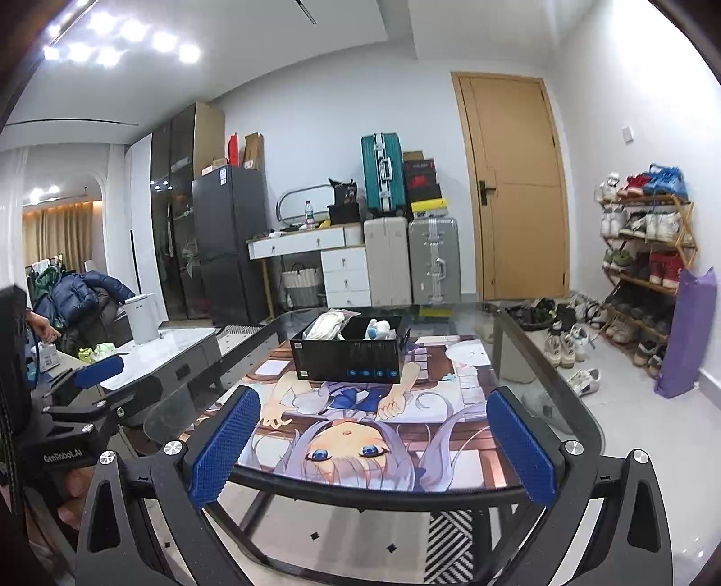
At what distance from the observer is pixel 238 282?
2164 mm

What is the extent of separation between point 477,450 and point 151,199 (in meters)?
3.559

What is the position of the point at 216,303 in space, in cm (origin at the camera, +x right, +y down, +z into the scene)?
(-146.6, -8.2, 229.2)

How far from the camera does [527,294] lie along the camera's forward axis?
2.248 meters

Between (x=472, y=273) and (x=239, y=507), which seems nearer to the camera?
(x=239, y=507)

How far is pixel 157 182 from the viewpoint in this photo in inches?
82.76

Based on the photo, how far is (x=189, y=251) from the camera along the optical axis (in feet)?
7.432

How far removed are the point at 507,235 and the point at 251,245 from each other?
7.139ft

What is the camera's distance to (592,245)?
5.573 ft

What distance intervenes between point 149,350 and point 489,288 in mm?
2467

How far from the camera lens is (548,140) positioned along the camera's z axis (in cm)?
176.7

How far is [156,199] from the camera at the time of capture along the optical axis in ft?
7.091

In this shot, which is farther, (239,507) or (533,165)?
(533,165)

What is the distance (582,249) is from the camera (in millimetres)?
1877

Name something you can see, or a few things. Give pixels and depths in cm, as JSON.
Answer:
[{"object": "white plush toy", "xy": [378, 327], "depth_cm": 42.3}]

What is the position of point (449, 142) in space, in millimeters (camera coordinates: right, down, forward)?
(647, -1457, 1985)

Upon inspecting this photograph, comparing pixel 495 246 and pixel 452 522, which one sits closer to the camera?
pixel 452 522

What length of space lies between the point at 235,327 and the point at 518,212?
8.822ft
